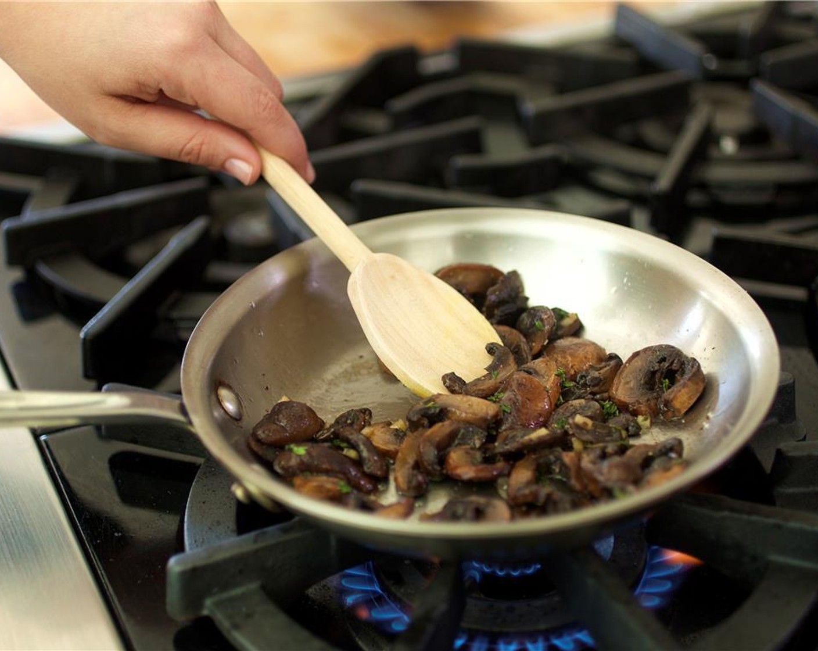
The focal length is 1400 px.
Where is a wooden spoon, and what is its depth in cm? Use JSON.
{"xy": [394, 298], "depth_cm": 63.8}
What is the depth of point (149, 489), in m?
0.60
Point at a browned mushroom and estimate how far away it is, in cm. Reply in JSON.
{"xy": [322, 464], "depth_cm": 56.1}
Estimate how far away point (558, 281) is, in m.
0.67
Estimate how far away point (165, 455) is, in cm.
61.3
